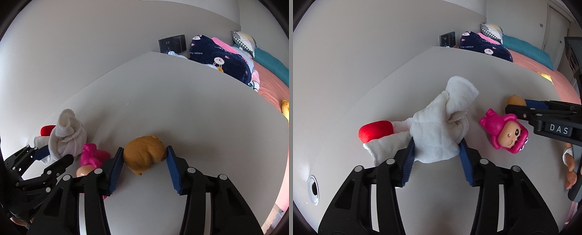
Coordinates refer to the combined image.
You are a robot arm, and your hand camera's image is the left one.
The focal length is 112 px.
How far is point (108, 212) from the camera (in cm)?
9.3
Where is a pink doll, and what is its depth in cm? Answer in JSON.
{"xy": [92, 157], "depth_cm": 10.7}
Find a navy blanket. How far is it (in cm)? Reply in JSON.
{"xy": [220, 58], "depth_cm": 29.6}
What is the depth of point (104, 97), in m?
0.223
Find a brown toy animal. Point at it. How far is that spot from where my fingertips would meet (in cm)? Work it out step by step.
Where the fingertips would meet: pixel (145, 153), depth ≈ 12.9 cm
Brown toy animal: pixel (144, 155), depth ≈ 10.3 cm
Ahead = object depth − fingertip depth = 10.3 − 12.9 = -2.6 cm
Right of the fingertips ≈ -0.1 cm
Down from the fingertips ≈ -0.5 cm
Straight-line distance = √(ahead² + right² + down²) = √((-2.6)² + (-0.1)² + (-0.5)²) = 2.6 cm
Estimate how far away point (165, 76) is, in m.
0.224
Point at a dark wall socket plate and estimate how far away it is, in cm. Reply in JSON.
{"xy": [172, 43], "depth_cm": 37.4}
